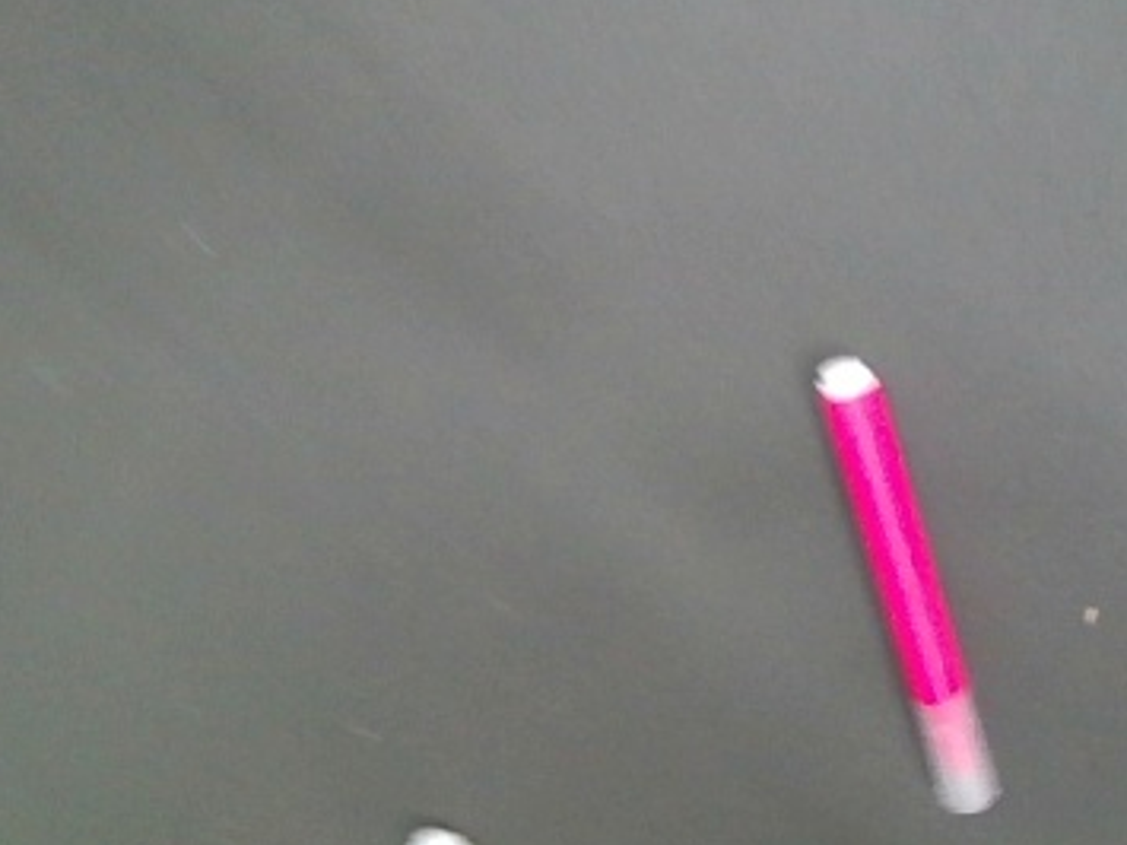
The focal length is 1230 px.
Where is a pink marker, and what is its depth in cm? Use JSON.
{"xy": [852, 395], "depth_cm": 31.7}
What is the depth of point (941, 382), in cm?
32.2
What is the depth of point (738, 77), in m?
0.308
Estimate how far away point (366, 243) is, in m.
0.339
